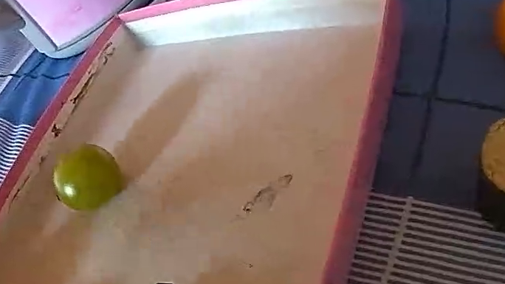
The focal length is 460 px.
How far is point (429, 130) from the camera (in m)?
0.179
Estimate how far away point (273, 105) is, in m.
0.214
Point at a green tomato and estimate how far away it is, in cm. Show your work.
Position in the image: (86, 175)
Endpoints: (72, 149), (101, 206)
Size in the image = √((101 − 72)² + (206 − 149)²) = 64 px
Physical size ≈ 3.0 cm
Distance = focal length × physical size ÷ size in the image = 460 × 3.0 ÷ 64 = 21.6 cm
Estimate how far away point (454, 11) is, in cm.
20.8
